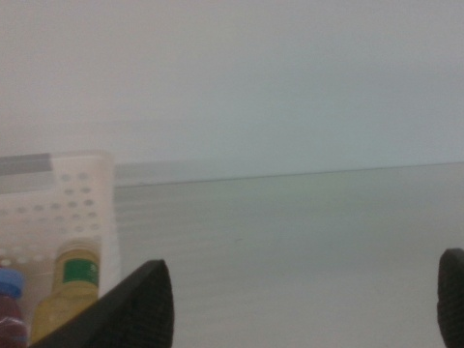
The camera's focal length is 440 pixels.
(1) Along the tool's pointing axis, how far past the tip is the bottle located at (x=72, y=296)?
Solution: 0.216 m
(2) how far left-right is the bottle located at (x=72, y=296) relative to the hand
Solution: left: 0.194 m
